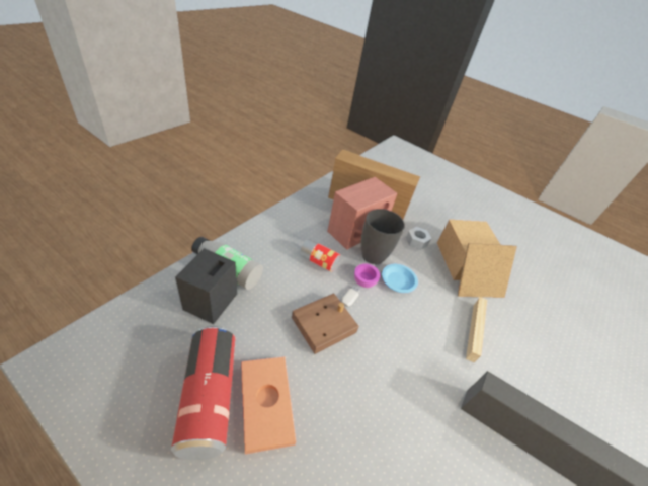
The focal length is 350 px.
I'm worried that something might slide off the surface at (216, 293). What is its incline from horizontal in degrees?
~89°
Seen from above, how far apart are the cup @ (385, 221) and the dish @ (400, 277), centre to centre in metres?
~0.067m
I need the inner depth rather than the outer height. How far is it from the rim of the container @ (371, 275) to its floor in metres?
~0.014m
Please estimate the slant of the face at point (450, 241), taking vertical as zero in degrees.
~0°
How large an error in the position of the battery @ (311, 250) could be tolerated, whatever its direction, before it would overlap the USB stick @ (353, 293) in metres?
~0.043m
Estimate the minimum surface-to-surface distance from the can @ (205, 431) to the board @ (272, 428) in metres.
~0.012m
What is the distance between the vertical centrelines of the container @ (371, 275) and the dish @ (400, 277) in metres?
~0.058m
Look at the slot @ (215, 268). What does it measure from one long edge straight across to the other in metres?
~0.011m
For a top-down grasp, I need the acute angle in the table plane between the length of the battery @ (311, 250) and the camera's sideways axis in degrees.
~29°
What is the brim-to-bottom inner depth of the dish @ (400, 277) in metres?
~0.009m
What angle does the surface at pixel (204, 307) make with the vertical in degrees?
~0°
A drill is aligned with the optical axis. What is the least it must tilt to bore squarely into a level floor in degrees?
~46°
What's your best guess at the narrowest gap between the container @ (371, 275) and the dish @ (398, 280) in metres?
~0.007m
